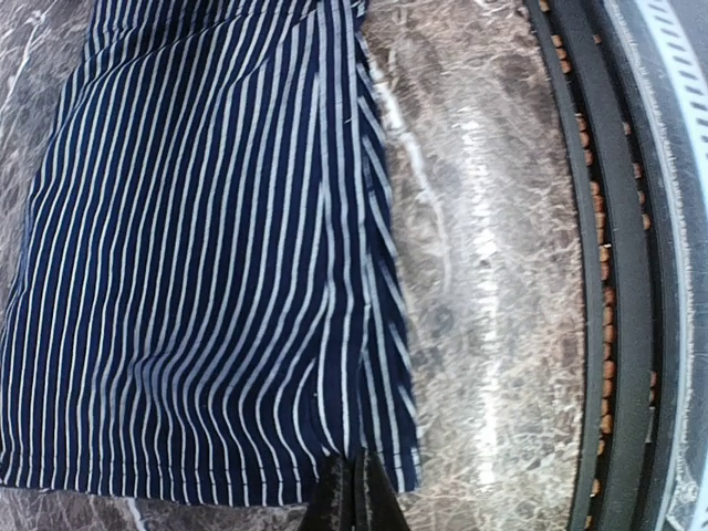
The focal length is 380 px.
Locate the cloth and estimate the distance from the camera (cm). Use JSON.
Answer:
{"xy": [210, 253], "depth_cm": 13.8}

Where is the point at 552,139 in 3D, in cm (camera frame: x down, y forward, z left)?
(-5.6, 14.5, -9.2)

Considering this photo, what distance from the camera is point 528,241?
14.0cm

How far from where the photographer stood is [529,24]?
15.3 centimetres

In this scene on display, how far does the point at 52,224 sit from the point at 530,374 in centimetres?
22.1

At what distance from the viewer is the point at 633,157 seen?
14.1cm

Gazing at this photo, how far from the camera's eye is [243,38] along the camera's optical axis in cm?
14.9

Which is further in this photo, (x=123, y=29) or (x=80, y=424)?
(x=123, y=29)

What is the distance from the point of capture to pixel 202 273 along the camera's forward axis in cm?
13.7

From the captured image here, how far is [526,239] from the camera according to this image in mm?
140

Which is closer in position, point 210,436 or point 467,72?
point 210,436

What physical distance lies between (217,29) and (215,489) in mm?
206

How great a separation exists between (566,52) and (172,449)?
0.26m

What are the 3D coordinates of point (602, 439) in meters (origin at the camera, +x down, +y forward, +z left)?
(0.076, 0.128, -0.114)

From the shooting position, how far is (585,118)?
0.476 feet

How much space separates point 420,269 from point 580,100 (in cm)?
11.7

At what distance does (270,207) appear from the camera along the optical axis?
14.0 centimetres
